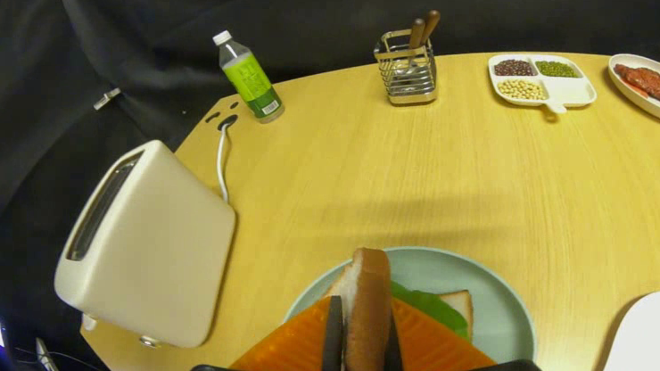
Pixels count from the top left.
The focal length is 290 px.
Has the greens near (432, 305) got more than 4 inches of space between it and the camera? Yes.
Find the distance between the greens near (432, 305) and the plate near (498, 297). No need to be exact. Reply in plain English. As the crow flies, the greens near (432, 305) to the plate near (498, 297) is 2 inches.
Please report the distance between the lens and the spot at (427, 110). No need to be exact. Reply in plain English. The depth of the spot at (427, 110) is 15 inches.
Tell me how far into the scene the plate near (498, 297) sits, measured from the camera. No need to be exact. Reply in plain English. The depth at the plate near (498, 297) is 7 inches.
